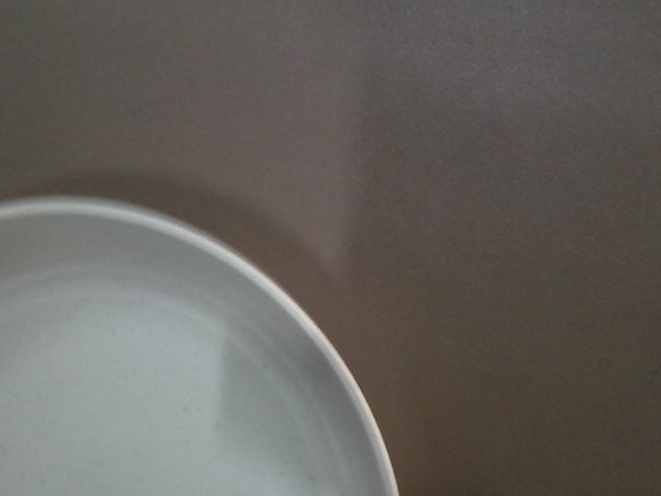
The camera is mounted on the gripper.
Question: What depth does the camera see the surface at column 483, row 181 at?
Answer: 0.165 m

Question: What depth does the camera see the surface at column 464, row 387 at?
Answer: 0.165 m

Question: What depth does the camera see the surface at column 387, row 17 at?
Answer: 0.170 m

Question: What depth does the camera see the surface at column 326, row 409 at?
Answer: 0.168 m

Question: What depth does the camera see the surface at column 158, row 437 at?
Answer: 0.173 m

Question: What depth does the camera see the surface at column 652, row 112 at?
Answer: 0.158 m

Question: What's the distance to the surface at column 116, row 100 from the camera position?
Answer: 0.183 m

